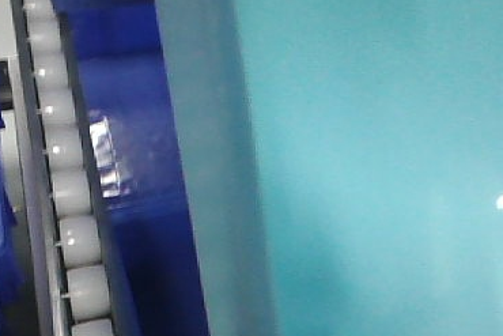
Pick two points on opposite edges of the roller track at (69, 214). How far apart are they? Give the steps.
Actual size ~ 3.4 cm
Opposite edges: (43, 218), (96, 211)
Apparent size = sqrt((96 - 43)**2 + (218 - 211)**2) = 53 px
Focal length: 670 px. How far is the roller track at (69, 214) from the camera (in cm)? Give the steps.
Depth = focal length * actual size / apparent size = 670 * 3.4 / 53 = 43.0 cm
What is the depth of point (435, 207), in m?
0.217
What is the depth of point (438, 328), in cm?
21.3
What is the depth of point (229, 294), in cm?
15.0
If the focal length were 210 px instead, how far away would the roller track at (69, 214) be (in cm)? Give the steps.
Depth = focal length * actual size / apparent size = 210 * 3.4 / 53 = 13.5 cm
